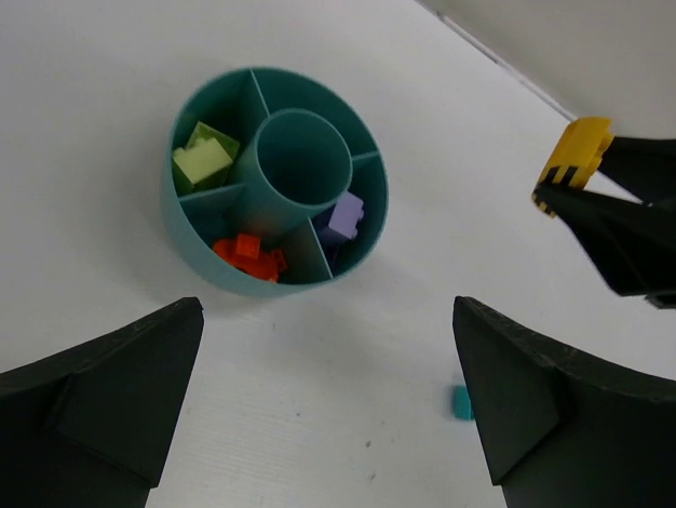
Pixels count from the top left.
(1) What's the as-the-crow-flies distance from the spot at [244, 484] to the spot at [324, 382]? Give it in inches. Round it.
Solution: roughly 4in
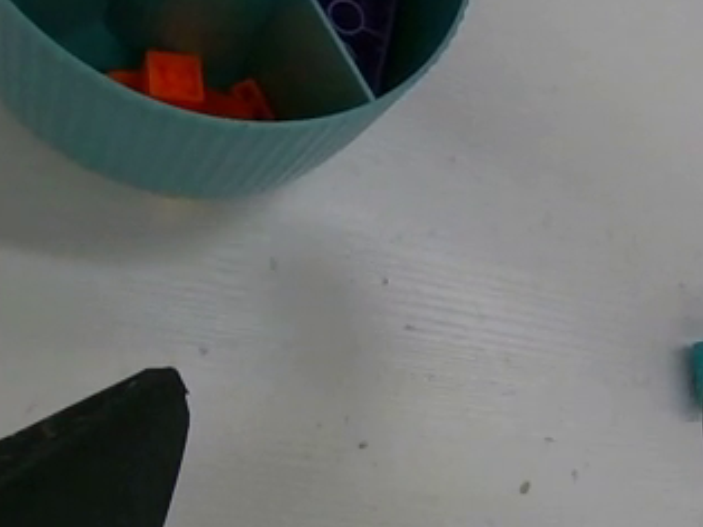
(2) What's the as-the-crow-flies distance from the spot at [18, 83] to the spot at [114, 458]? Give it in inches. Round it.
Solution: roughly 6in
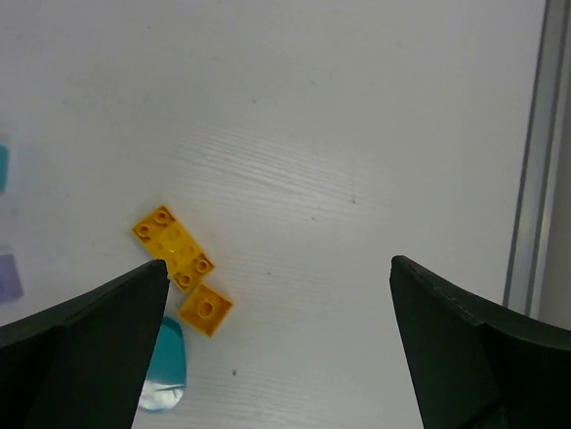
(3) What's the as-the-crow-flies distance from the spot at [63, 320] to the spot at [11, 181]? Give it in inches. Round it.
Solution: roughly 10in
